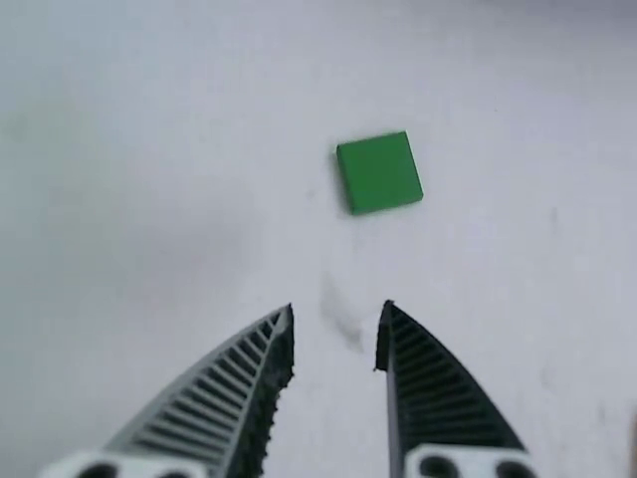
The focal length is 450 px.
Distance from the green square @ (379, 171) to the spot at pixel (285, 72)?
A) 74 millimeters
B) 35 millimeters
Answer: A) 74 millimeters
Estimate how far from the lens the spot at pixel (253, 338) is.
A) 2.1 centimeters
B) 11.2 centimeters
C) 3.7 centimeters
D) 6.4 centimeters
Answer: B) 11.2 centimeters
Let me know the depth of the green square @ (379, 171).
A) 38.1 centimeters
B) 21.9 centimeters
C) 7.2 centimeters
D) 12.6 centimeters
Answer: B) 21.9 centimeters
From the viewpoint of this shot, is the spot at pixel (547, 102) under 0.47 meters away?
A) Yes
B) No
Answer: A) Yes
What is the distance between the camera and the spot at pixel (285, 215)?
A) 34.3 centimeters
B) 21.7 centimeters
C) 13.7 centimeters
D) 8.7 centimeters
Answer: B) 21.7 centimeters
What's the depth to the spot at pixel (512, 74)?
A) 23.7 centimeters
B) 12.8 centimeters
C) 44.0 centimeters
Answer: A) 23.7 centimeters
